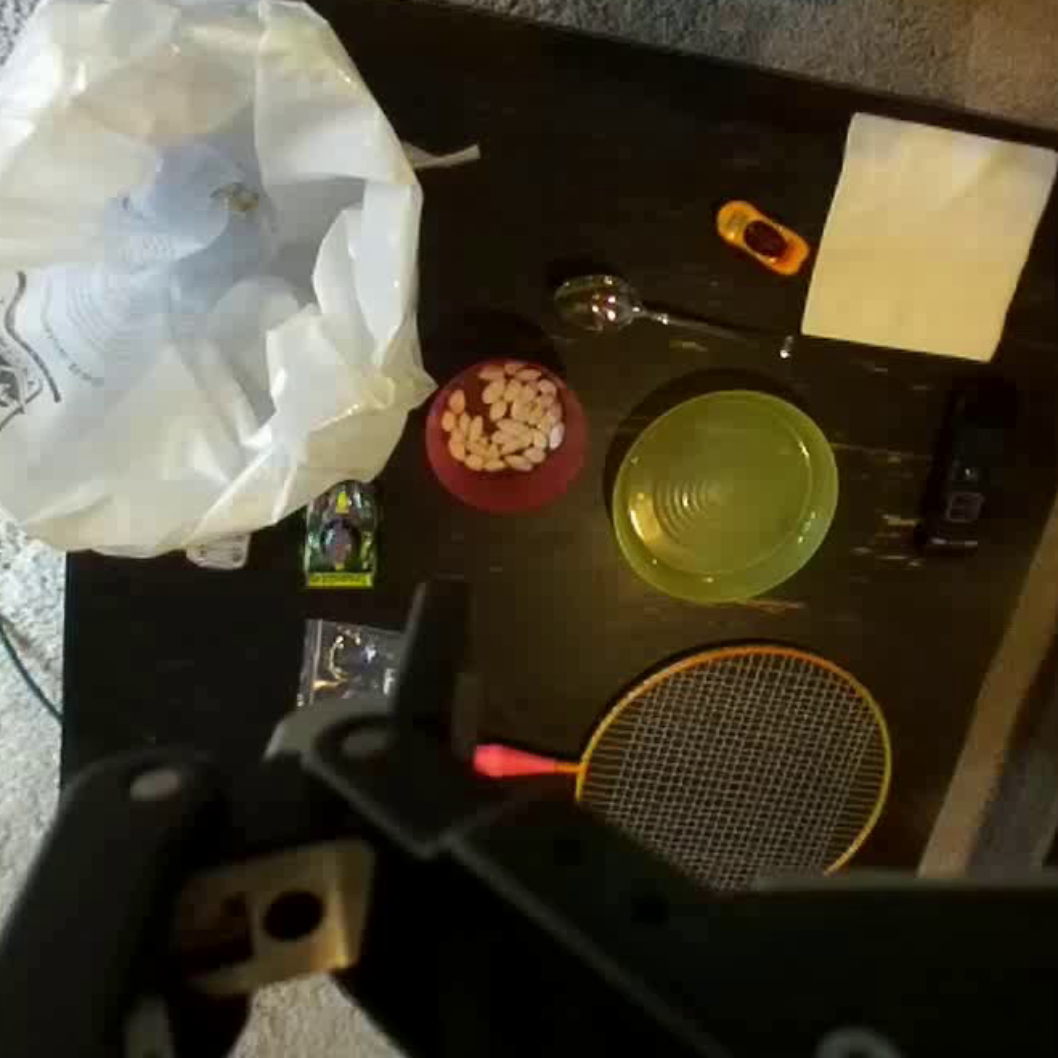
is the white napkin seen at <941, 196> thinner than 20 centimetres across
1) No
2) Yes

2)

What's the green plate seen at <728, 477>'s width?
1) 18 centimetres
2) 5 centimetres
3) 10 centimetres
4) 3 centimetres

1)

